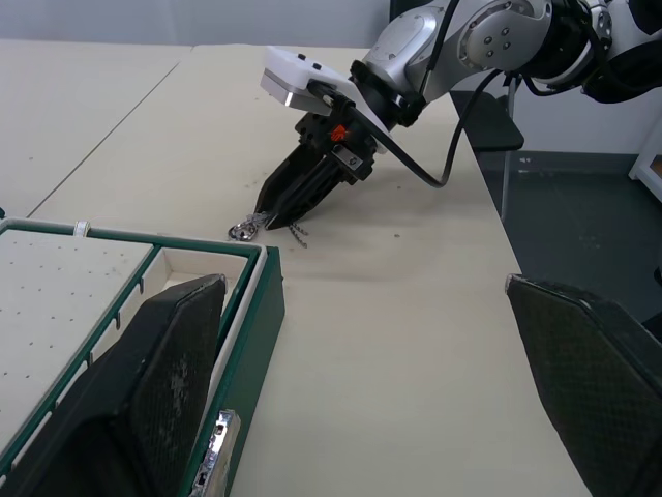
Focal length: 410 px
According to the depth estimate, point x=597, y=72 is 29.7 centimeters from the camera.
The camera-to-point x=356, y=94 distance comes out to 27.0 centimeters.
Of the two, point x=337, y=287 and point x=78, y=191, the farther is point x=78, y=191.
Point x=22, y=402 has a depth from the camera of 15.5 centimeters.
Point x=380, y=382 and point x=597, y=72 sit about 27.3 centimeters from each other.
